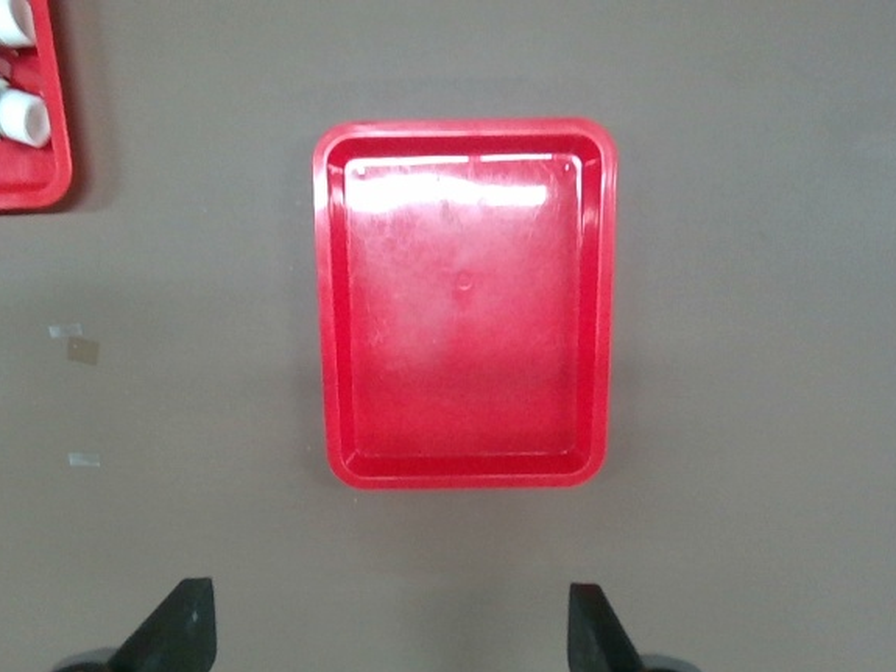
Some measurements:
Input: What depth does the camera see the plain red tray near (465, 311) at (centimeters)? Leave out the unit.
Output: 57.2
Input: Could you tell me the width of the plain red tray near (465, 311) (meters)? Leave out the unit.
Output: 0.262
